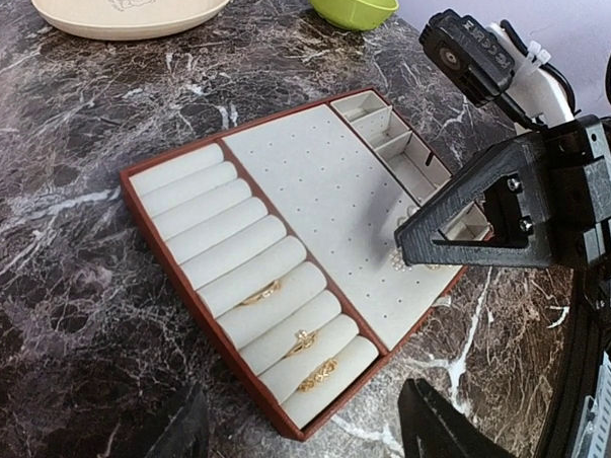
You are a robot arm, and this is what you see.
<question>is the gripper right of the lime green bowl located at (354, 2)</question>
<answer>no</answer>
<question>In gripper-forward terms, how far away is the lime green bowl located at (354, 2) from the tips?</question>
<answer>approximately 31.1 centimetres</answer>
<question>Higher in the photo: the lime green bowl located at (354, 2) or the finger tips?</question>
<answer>the lime green bowl located at (354, 2)</answer>
